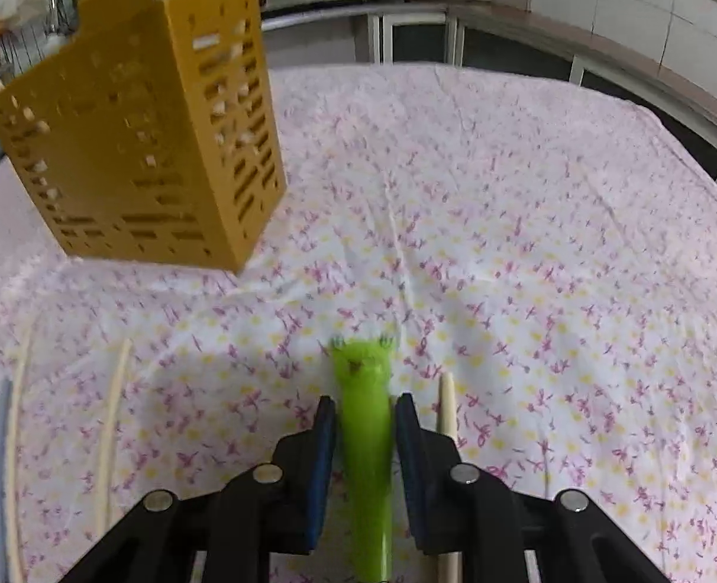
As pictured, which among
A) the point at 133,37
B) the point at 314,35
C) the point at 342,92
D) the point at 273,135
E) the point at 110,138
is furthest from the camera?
the point at 314,35

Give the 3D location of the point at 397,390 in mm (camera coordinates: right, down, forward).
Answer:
(14, 36, 128)

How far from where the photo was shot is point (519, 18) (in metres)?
0.858

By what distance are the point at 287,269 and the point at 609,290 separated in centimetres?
15.9

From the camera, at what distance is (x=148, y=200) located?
0.143 metres

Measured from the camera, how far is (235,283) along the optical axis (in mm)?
165

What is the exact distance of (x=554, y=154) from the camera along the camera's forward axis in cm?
23.2

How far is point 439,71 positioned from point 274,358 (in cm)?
37.1

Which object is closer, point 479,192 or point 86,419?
point 86,419

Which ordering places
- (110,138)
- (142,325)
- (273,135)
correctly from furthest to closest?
(273,135)
(142,325)
(110,138)

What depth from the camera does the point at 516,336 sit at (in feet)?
0.454

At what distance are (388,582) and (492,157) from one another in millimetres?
244

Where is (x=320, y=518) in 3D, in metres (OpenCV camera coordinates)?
(-0.009, 0.050, 0.070)

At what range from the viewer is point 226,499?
0.062 m

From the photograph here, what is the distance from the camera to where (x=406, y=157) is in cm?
22.7

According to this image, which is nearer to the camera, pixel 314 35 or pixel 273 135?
pixel 273 135

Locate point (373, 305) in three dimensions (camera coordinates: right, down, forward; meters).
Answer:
(0.006, 0.006, 0.153)

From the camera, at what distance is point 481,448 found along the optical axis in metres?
0.111

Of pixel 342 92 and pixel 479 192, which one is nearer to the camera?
pixel 479 192

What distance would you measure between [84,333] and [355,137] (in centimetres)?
21.7

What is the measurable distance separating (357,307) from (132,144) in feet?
0.391

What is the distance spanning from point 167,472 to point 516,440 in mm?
128

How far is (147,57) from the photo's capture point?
3.56 inches
